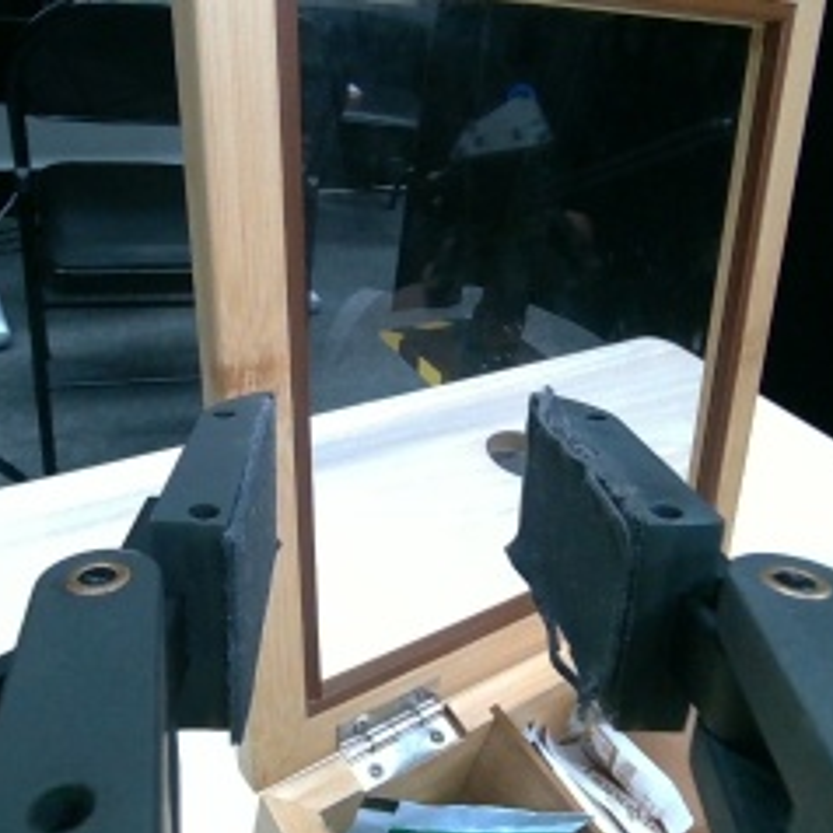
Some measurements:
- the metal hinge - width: 0.7 inches.
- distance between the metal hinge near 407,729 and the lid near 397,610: 1.5 inches.
